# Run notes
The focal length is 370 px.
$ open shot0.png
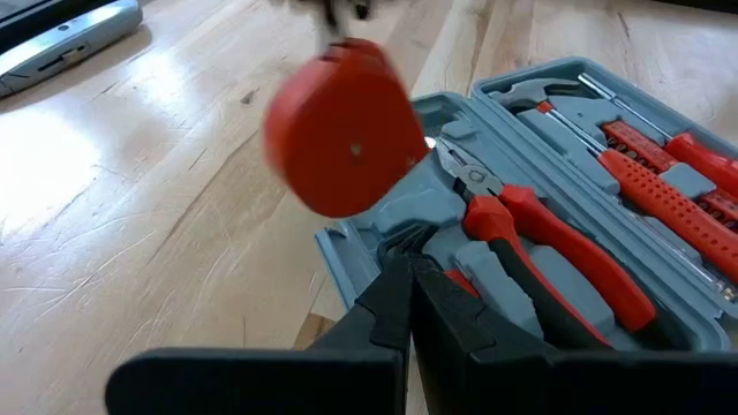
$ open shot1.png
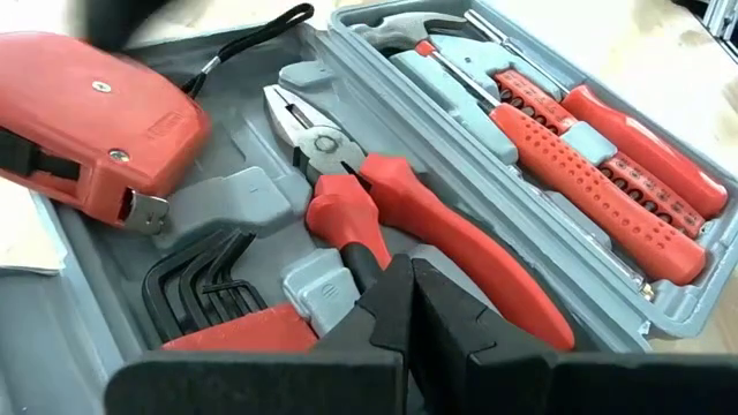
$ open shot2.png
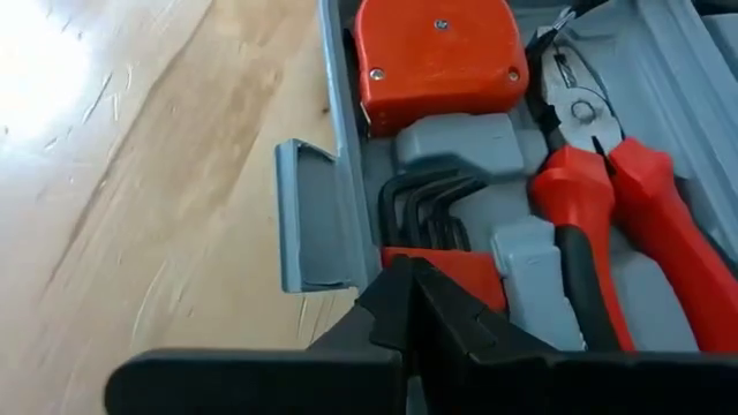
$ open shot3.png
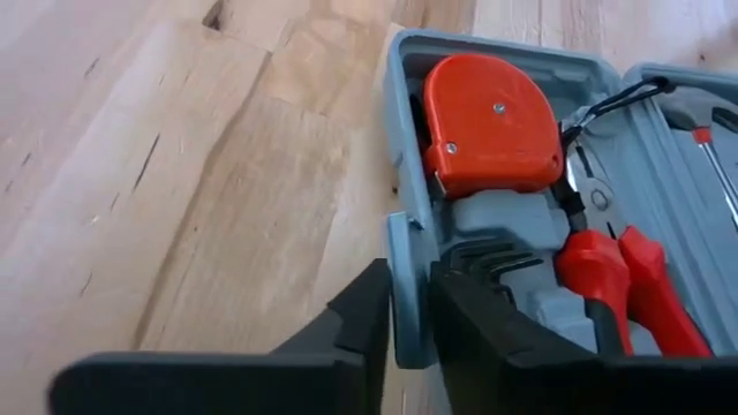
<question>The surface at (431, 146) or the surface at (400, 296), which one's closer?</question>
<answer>The surface at (400, 296).</answer>
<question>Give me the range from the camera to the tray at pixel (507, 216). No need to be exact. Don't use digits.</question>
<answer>Thirteen centimetres.</answer>
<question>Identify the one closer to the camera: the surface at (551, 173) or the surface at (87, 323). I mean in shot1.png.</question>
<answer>The surface at (87, 323).</answer>
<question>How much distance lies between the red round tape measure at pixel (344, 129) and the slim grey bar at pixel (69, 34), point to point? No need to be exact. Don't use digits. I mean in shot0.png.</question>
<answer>Thirty-one centimetres.</answer>
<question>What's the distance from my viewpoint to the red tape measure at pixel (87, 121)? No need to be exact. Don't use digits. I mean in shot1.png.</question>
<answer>Eleven centimetres.</answer>
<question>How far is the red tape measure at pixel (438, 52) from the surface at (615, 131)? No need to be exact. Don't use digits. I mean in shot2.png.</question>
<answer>Seven centimetres.</answer>
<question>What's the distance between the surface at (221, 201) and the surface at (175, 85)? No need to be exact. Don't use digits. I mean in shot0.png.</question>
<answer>Fifteen centimetres.</answer>
